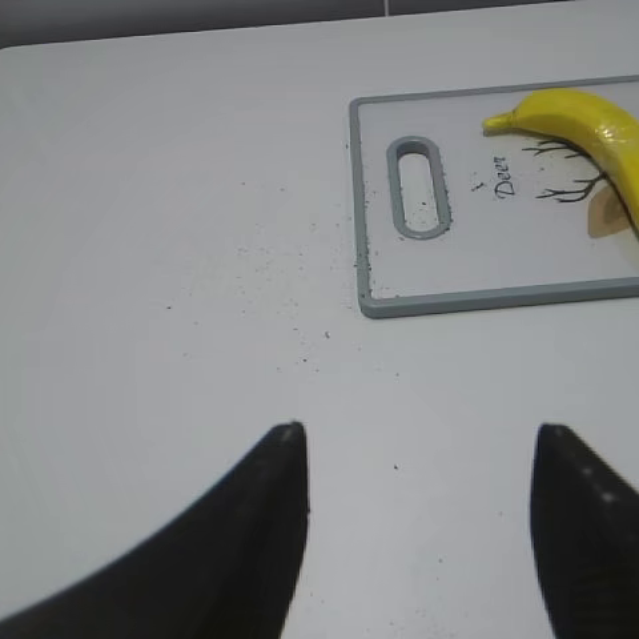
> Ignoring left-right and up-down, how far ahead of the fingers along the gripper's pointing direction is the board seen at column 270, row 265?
roughly 0.329 m
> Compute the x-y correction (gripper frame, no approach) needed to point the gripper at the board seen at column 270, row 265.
left: 0.099 m, down: 0.063 m
